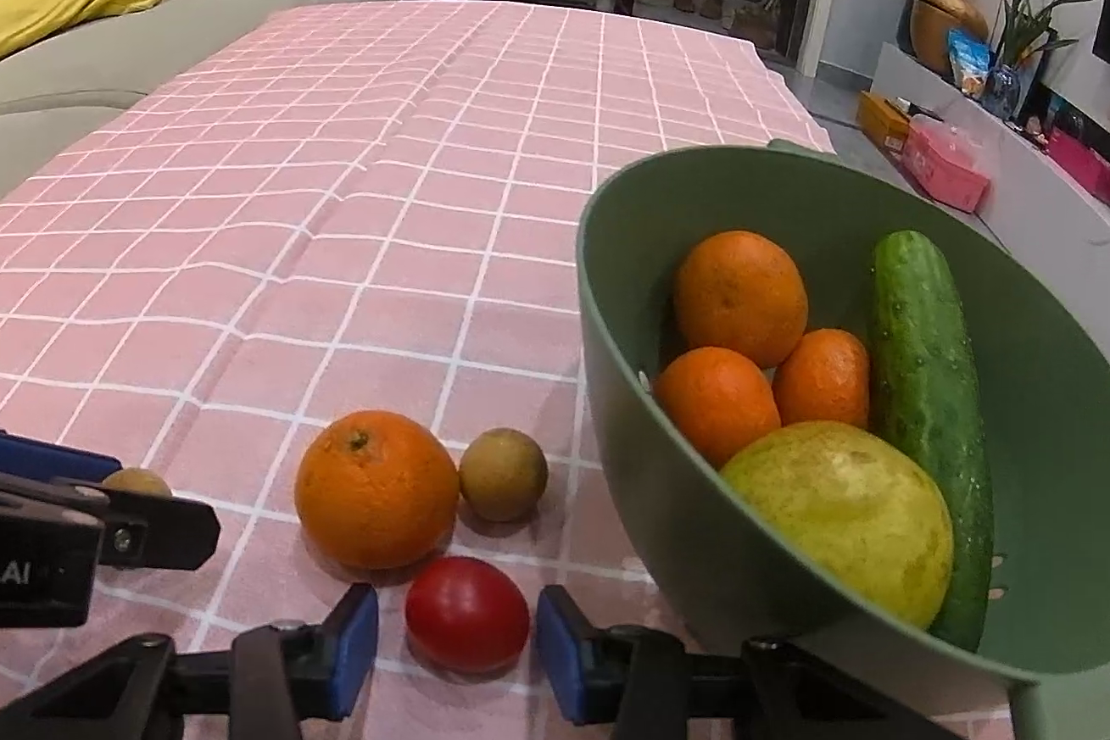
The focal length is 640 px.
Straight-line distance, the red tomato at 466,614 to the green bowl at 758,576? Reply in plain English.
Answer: The distance from the red tomato at 466,614 to the green bowl at 758,576 is 7.0 cm.
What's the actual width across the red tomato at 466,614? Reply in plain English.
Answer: The width of the red tomato at 466,614 is 3.1 cm.
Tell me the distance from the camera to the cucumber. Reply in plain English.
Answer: Along the camera's viewing axis, the cucumber is 15.2 cm out.
